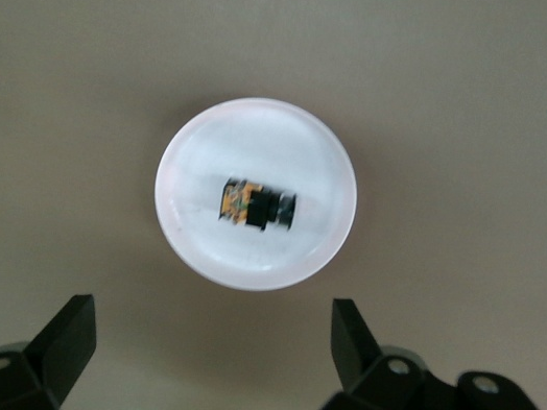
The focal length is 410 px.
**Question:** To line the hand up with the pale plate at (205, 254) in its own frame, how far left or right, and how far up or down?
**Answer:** Left: 0.025 m, down: 0.059 m

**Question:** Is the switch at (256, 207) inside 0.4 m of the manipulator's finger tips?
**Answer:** Yes

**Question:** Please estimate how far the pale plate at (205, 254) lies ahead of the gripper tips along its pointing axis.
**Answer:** 0.231 m

